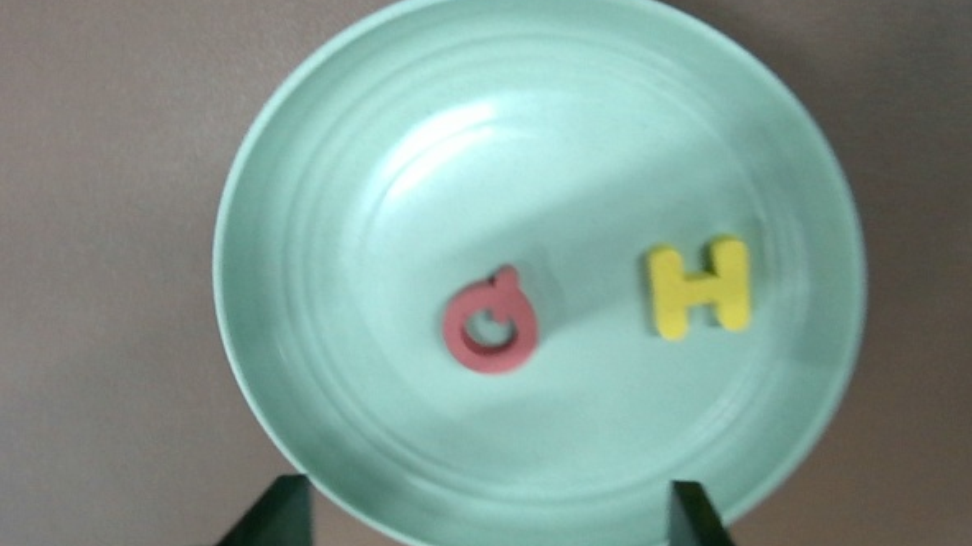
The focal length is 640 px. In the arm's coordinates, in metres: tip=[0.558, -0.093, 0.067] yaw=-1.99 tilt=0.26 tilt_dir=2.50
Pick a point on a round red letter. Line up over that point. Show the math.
Round red letter: at (489, 323)
Spot straight below the gripper: (514, 379)
Error right in the picture ≈ -0.007 m
Error up in the picture ≈ 0.024 m
Picture right, in the arm's axes = (cos(yaw), sin(yaw)) = (cos(-1.99), sin(-1.99)) = (-0.407, -0.913)
Picture up, in the arm's axes = (-sin(yaw), cos(yaw)) = (0.913, -0.407)
Move = error right × picture right + error up × picture up = -0.007 × (-0.407, -0.913) + 0.024 × (0.913, -0.407) = (0.025, -0.003) m
Goal = tip + move = (0.558, -0.093) + (0.025, -0.003) = (0.583, -0.096) m
Distance to move = √(0.025² + (-0.003)²) = 0.025 m
Lined up already (within 0.02 m)? 0.025 ≥ 0.02, so no
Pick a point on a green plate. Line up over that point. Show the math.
Green plate: at (296, 367)
Spot straight below the gripper: (514, 379)
Error right in the picture ≈ -0.076 m
Error up in the picture ≈ 0.009 m
Picture right, in the arm's axes = (cos(yaw), sin(yaw)) = (cos(-1.99), sin(-1.99)) = (-0.407, -0.913)
Picture up, in the arm's axes = (-sin(yaw), cos(yaw)) = (0.913, -0.407)
Move = error right × picture right + error up × picture up = -0.076 × (-0.407, -0.913) + 0.009 × (0.913, -0.407) = (0.039, 0.066) m
Goal = tip + move = (0.558, -0.093) + (0.039, 0.066) = (0.597, -0.027) m
Distance to move = √(0.039² + 0.066²) = 0.077 m
Lined up already (within 0.02 m)? 0.077 ≥ 0.02, so no
